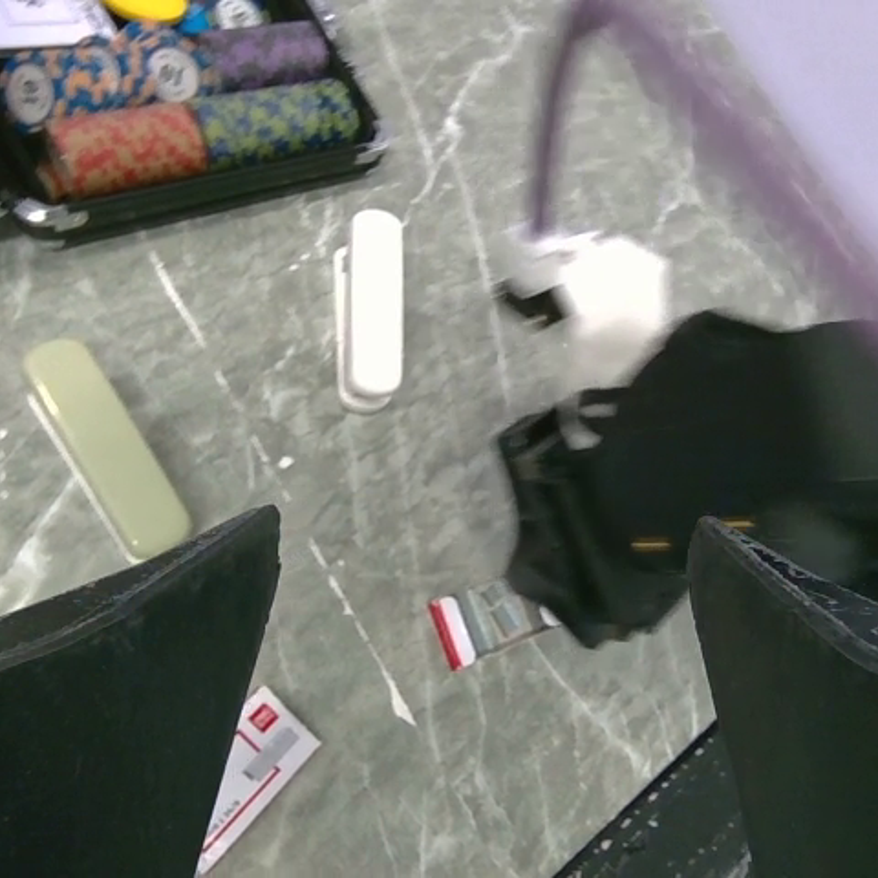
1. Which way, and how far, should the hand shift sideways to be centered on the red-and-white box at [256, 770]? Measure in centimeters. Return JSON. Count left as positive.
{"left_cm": 10.6}
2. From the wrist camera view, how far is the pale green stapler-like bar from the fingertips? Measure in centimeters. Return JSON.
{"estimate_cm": 23.0}
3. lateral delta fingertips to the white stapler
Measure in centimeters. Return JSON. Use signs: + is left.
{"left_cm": 7.1}
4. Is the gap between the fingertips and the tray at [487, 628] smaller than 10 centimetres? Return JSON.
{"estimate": false}
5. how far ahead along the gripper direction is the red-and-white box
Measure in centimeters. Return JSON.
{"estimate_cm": 0.6}
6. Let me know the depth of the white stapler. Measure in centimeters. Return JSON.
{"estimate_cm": 38.3}
